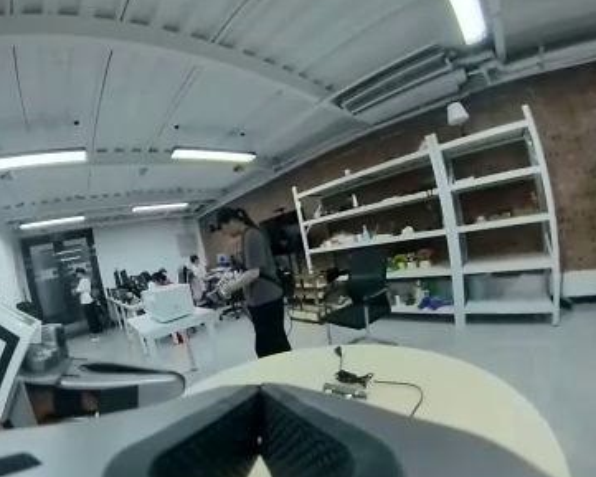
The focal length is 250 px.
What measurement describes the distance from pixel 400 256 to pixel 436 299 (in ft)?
2.20

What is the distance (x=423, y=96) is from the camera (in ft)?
8.60

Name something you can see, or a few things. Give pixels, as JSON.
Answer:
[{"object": "lamp", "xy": [349, 391]}]

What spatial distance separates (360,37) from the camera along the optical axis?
1.95 m

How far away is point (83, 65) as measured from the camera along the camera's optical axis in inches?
50.88

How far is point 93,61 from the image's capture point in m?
1.32

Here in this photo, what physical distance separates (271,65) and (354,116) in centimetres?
125.3

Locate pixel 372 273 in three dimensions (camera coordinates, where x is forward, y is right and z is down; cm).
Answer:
(230.7, 69.8, 31.7)

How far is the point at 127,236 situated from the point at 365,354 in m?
5.58

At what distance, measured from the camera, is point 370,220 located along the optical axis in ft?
11.71

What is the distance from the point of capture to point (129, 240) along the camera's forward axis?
4.74 m

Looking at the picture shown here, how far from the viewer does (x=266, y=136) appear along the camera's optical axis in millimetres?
3630

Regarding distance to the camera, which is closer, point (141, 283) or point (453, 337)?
point (453, 337)

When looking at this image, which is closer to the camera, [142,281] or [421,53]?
[421,53]

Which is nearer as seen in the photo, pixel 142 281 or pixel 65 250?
pixel 142 281

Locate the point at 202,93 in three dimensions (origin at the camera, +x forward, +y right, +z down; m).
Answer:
(2.242, -0.926, -1.499)

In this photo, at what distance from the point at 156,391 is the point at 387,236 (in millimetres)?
2993

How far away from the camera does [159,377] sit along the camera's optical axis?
169 millimetres
